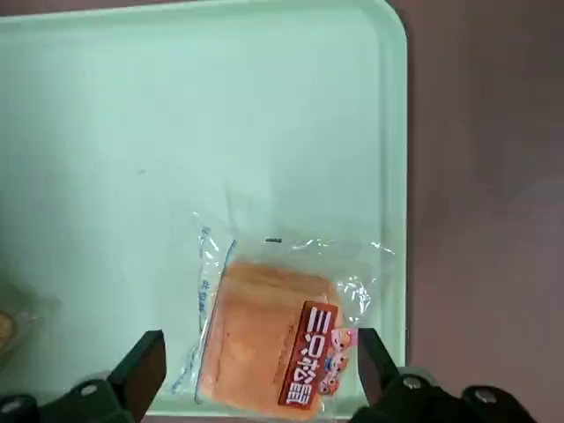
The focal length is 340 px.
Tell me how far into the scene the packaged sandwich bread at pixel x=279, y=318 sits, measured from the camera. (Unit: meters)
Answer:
Roughly 0.19 meters.
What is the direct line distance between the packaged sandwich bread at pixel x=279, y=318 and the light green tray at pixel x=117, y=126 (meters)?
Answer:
Roughly 0.16 meters.
